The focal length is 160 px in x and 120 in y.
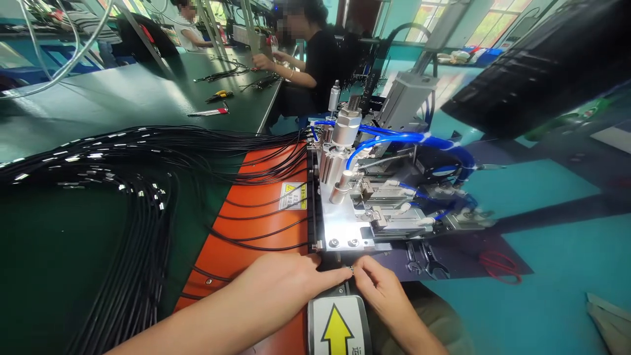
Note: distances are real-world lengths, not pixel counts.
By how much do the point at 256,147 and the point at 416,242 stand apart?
512mm

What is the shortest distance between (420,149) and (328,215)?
8.11 inches

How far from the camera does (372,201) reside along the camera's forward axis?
0.30 meters

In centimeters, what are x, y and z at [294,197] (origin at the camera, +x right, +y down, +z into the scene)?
(-4.5, 4.8, 30.3)

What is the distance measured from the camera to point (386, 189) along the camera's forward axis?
0.30 meters

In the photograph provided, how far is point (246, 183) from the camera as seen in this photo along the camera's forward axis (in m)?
0.31

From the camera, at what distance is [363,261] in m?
0.22

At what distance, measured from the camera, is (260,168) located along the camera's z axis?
35.8cm

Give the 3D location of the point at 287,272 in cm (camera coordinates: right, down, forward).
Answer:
(-3.1, 12.3, 15.5)

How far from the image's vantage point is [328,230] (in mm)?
179

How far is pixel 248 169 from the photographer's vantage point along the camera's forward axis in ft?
1.17

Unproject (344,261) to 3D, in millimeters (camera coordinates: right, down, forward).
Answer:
(37, 151, 215)

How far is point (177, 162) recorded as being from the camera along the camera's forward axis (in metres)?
0.35

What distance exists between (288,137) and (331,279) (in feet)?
1.40

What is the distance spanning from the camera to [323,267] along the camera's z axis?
20.5 cm
